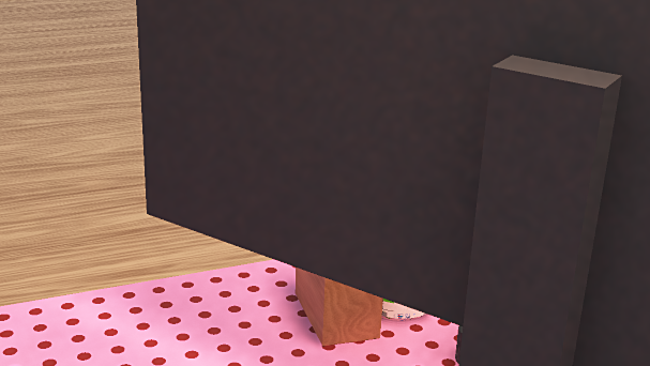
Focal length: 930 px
<question>For this image, is the camera closer to the spot at <272, 268> or not, when compared with the spot at <360, 43>?</question>
<answer>no</answer>
<question>How far is the spot at <447, 250> from where the picture was taken?</question>
<answer>around 53.1 centimetres</answer>
<question>Based on this photo, what's the distance between the spot at <341, 145> and the spot at <360, 43>?</question>
<answer>around 6.4 centimetres</answer>
<question>checking depth order, the spot at <237, 137> or the spot at <315, 289> nearer the camera?</question>
<answer>the spot at <237, 137></answer>
<question>The spot at <401, 26> — depth?</question>
<answer>around 50.0 centimetres</answer>
<question>Is the spot at <341, 145> more than 80 centimetres from where the picture was taken?</question>
<answer>no</answer>
